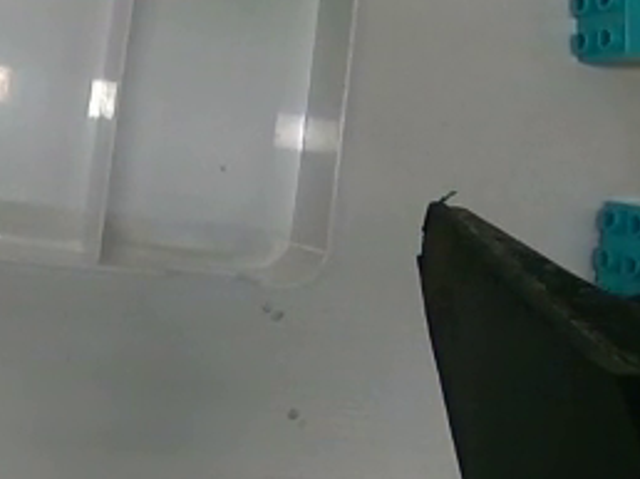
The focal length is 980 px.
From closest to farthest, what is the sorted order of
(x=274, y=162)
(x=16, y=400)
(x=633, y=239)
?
1. (x=16, y=400)
2. (x=274, y=162)
3. (x=633, y=239)

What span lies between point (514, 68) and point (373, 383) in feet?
0.46

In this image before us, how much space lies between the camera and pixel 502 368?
0.12 m

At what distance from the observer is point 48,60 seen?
33.8cm

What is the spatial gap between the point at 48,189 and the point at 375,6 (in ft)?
0.48

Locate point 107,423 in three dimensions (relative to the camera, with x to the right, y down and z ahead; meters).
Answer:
(-0.078, 0.067, 0.362)

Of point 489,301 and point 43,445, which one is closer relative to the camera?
point 489,301

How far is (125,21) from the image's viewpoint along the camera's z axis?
0.35m

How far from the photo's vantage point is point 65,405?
0.36 m

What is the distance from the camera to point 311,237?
38.3cm

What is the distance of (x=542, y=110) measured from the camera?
414 millimetres

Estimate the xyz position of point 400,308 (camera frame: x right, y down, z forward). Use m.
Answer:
(0.031, 0.026, 0.399)

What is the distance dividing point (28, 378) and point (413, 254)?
0.16 metres

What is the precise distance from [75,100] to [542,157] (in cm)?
19.3

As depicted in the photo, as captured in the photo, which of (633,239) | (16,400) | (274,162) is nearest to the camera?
(16,400)

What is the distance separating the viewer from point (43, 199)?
0.34 m

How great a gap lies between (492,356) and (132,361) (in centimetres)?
26.0

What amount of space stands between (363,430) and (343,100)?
0.423ft

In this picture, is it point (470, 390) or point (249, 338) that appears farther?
point (249, 338)

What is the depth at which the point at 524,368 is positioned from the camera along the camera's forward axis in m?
0.11

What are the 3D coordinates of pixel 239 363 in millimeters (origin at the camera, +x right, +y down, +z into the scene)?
(-31, 46, 377)

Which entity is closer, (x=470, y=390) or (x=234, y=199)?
(x=470, y=390)

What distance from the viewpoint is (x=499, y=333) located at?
117mm
